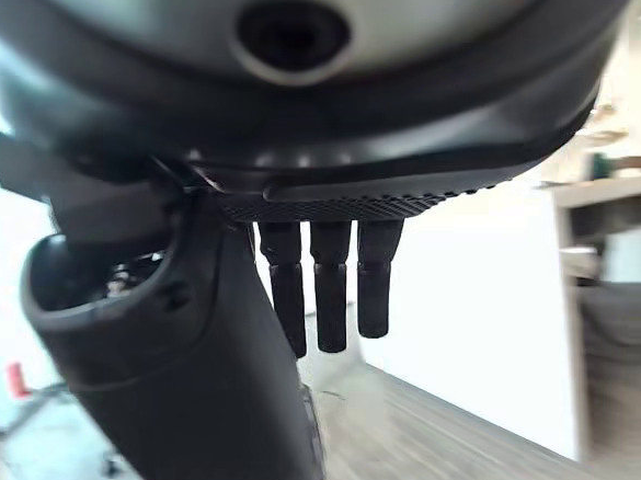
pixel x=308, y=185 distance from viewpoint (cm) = 6
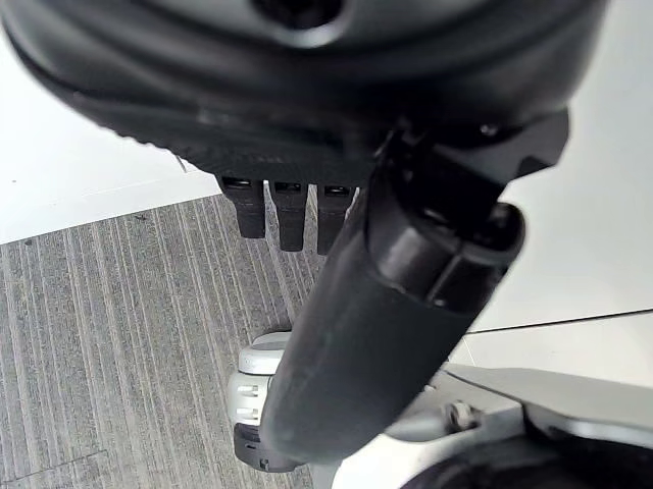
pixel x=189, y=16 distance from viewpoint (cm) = 4
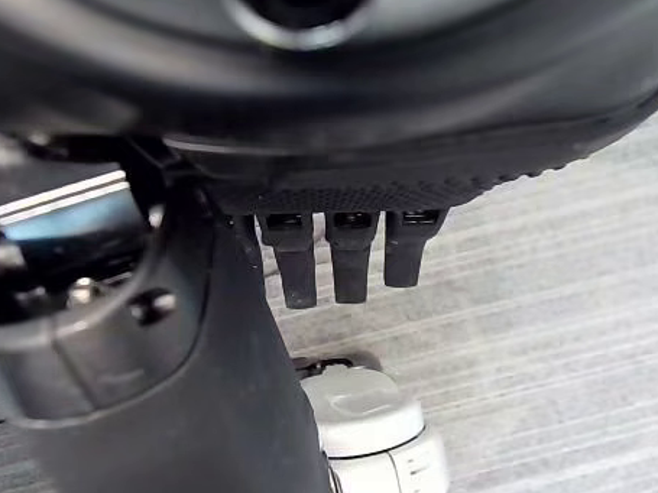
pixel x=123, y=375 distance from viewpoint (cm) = 5
